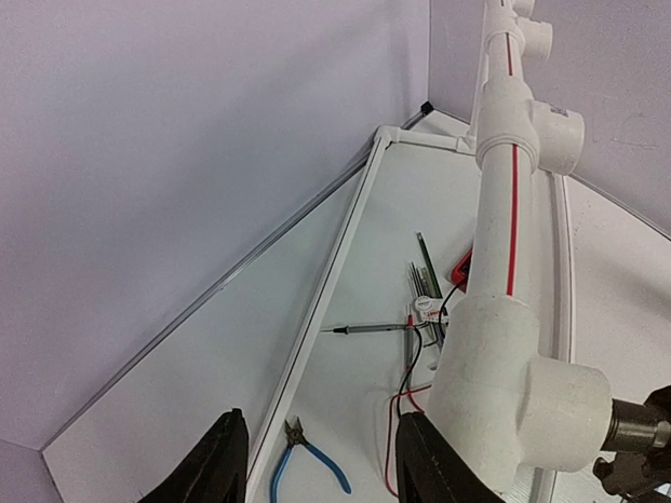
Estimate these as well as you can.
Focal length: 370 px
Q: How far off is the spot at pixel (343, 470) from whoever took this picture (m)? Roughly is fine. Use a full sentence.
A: In camera coordinates, the spot at pixel (343, 470) has a depth of 0.42 meters.
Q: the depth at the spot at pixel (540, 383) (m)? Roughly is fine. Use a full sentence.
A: The spot at pixel (540, 383) has a depth from the camera of 0.09 meters.
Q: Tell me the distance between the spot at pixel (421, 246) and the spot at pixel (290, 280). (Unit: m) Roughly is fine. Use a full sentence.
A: Taking depth into account, the spot at pixel (421, 246) and the spot at pixel (290, 280) are 0.22 meters apart.
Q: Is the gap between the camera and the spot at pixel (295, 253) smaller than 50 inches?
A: Yes
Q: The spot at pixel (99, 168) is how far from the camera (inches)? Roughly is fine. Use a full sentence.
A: In this image, the depth of the spot at pixel (99, 168) is roughly 14 inches.
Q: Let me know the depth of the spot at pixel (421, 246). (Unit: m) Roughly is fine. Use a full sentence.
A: The camera is separated from the spot at pixel (421, 246) by 0.60 meters.
